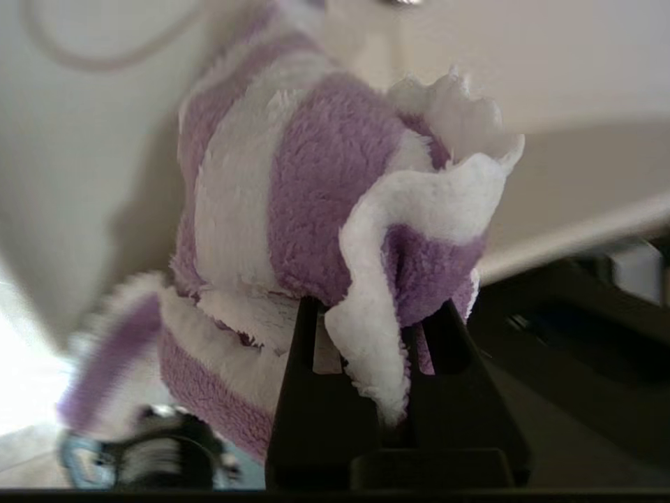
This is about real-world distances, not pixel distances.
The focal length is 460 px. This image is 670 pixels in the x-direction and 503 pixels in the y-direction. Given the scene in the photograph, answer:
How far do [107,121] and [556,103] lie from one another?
1.198 feet

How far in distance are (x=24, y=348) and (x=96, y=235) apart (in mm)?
88

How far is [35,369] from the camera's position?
298 millimetres

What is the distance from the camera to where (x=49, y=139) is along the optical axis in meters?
0.282

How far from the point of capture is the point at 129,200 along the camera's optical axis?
31.3cm

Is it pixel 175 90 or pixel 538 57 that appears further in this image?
pixel 538 57

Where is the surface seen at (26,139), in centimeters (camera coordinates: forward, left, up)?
(27.3, 19.0, 6.9)

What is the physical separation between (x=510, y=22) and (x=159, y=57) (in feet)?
0.905

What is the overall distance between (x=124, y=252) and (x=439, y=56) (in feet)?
0.942

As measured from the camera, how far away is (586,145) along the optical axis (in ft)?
1.333

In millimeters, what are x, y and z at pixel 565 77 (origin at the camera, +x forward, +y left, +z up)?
(395, -200, 151)

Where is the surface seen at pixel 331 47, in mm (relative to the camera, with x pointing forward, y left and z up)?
(345, 3, 155)

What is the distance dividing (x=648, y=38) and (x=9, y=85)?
1.604 ft

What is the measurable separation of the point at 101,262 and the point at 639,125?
1.542 feet

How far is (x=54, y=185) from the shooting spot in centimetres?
28.6

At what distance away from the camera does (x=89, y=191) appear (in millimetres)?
299

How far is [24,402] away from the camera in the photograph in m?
0.301

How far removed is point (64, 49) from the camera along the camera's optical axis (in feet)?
0.927

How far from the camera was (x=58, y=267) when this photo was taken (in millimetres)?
293

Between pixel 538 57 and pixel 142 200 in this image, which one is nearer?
pixel 142 200
